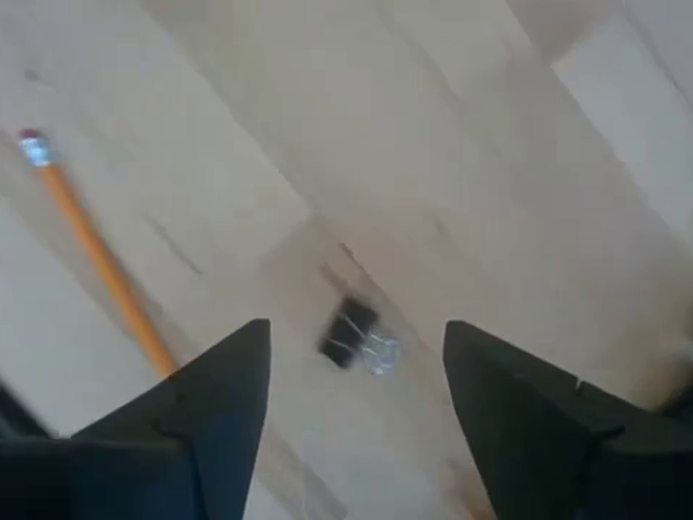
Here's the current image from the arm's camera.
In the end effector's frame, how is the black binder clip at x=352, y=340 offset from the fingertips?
0.6cm to the right / 7.2cm down / 12.2cm forward
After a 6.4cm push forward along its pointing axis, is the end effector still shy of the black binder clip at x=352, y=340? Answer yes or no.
yes
